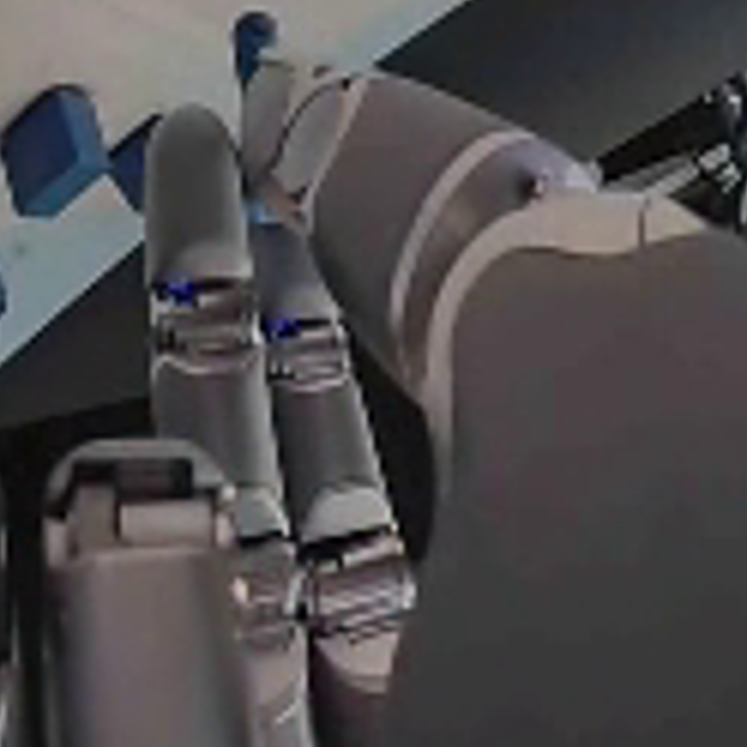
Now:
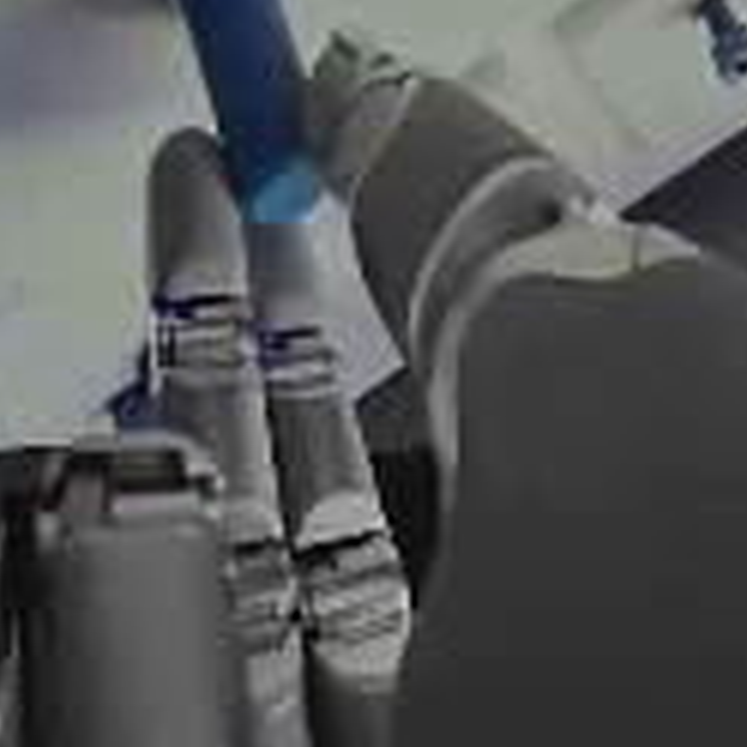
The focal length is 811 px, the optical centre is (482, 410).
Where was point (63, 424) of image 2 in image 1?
out of view
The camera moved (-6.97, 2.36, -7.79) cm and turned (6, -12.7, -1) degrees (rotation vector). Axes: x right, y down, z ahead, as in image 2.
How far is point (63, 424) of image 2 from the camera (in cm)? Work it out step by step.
Match in image 1: out of view, so can't triangulate
Depth by eye ≈ 27.4 cm
